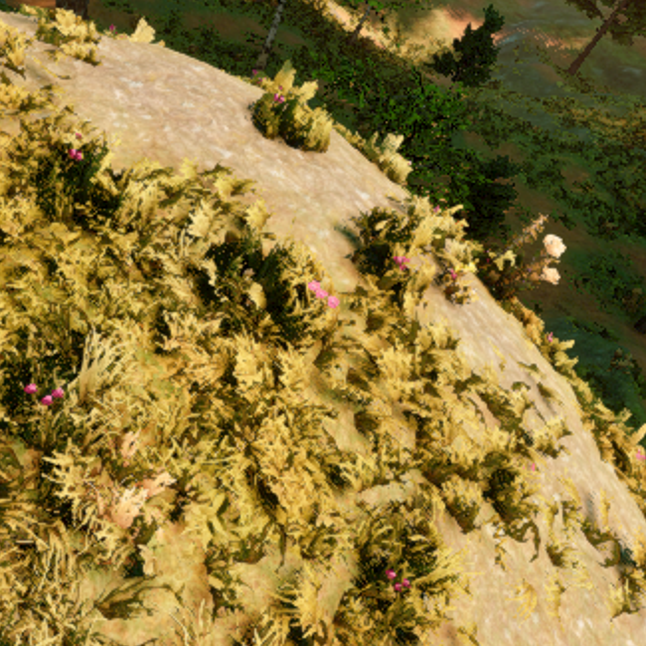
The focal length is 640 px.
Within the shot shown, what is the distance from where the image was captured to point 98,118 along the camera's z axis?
4017 mm

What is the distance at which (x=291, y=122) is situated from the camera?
4901 mm

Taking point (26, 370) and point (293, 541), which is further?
point (293, 541)

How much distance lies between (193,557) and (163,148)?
2.62 meters

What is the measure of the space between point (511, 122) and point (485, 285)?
71.5 ft

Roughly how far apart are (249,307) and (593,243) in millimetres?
19514

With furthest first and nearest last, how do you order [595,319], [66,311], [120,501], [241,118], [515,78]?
[515,78] > [595,319] > [241,118] > [66,311] > [120,501]

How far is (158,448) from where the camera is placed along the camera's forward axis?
9.72 ft

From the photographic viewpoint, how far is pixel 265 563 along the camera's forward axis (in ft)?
9.81

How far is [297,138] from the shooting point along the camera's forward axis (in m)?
4.99

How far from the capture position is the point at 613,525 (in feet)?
16.4

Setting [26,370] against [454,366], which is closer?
[26,370]

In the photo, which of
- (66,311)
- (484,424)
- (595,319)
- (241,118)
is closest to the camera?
(66,311)

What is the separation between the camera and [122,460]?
109 inches

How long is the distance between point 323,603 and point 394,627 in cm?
33

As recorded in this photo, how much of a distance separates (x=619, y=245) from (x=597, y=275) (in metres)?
2.19

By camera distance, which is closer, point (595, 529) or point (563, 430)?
point (595, 529)

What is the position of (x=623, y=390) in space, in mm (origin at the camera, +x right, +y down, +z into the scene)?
(6653, 1337, 16489)

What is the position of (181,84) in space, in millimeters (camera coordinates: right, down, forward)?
(-1139, -1927, 4796)

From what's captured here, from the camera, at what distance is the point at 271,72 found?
66.3 ft

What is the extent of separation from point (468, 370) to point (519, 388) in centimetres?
59

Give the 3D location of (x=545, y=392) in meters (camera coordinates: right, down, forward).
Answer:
(1.59, 0.46, 5.24)

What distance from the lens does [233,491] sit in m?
3.01
